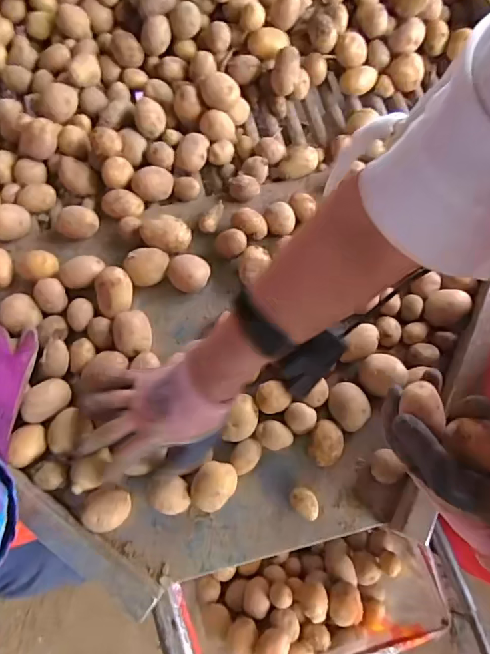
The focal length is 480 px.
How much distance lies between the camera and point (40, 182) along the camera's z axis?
61.0 centimetres

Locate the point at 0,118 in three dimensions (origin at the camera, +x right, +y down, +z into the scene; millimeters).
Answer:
(-320, -273, 625)

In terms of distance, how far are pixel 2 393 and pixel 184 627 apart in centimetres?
31.4

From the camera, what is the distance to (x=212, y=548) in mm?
491

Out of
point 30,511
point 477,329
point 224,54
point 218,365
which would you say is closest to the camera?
point 218,365

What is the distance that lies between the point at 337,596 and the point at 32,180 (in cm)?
68.3

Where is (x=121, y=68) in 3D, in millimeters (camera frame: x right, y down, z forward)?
(-170, -356, 656)

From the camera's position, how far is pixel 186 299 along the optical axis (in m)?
0.58

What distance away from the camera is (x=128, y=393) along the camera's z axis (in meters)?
0.48

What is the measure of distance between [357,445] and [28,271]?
42.9 cm

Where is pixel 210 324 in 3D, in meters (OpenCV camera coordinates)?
(-0.042, -0.004, 0.575)

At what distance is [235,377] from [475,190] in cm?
23.4

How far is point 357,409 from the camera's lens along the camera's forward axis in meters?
0.51

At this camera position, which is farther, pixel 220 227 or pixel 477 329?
pixel 220 227

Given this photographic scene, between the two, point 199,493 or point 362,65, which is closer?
point 199,493

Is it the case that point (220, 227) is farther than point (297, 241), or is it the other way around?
point (220, 227)

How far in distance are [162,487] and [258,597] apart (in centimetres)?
29.3

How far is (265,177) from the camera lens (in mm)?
616

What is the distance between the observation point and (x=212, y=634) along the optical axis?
0.65m

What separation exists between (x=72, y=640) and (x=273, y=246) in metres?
1.05

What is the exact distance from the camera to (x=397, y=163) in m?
0.29

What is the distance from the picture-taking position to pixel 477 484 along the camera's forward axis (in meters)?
0.37

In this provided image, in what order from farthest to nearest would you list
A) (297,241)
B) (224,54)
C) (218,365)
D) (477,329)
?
1. (224,54)
2. (477,329)
3. (218,365)
4. (297,241)
